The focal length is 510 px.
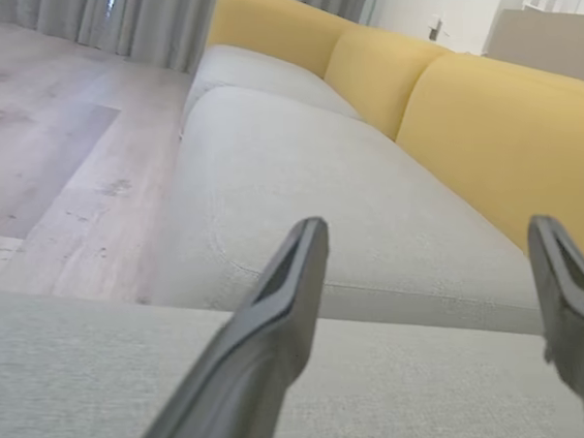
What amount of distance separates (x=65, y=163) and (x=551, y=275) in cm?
164.5

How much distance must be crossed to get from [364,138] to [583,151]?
600 mm

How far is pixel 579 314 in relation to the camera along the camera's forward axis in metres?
0.068

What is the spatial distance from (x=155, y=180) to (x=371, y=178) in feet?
2.951

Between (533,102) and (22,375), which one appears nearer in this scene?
(22,375)

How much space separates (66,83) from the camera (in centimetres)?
242.3

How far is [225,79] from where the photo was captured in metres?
1.673

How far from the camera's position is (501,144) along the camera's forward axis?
3.420 feet

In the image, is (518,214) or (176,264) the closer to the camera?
(176,264)

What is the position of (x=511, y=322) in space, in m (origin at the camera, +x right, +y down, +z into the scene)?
(0.286, 0.140, 0.631)

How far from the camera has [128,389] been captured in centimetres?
30.4

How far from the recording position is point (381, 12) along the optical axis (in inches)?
120.88

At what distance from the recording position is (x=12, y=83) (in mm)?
2182

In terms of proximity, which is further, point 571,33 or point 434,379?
point 571,33

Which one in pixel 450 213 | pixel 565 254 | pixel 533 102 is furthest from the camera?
pixel 533 102

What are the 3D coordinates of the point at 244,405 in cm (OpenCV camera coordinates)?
(-0.6, 2.4, 7.0)

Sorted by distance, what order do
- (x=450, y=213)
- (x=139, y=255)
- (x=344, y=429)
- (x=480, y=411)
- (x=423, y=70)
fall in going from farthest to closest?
(x=423, y=70), (x=139, y=255), (x=450, y=213), (x=480, y=411), (x=344, y=429)

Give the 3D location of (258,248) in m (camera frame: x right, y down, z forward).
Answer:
(-0.034, 0.032, 0.595)

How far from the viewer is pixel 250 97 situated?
1.383 m

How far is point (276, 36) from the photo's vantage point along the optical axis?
8.728 feet

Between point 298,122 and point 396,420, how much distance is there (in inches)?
37.63

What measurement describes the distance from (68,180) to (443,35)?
1.564 meters

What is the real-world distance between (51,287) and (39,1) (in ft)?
9.311
